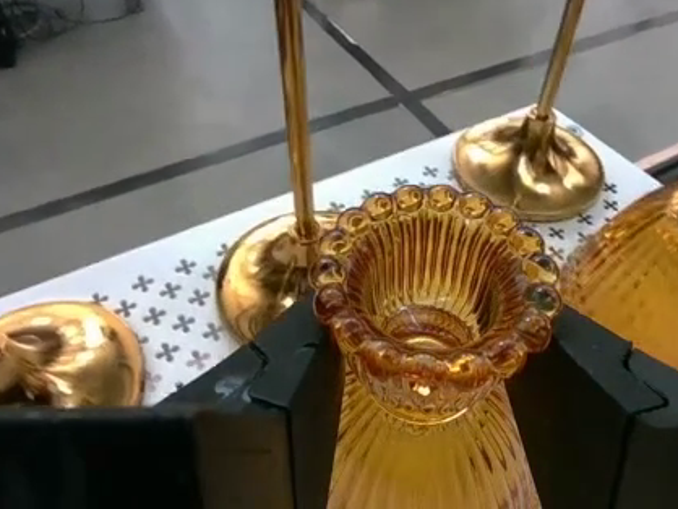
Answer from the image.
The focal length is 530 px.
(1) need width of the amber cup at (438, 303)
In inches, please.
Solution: 1.4 inches.
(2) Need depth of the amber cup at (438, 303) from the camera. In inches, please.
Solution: 3.9 inches.
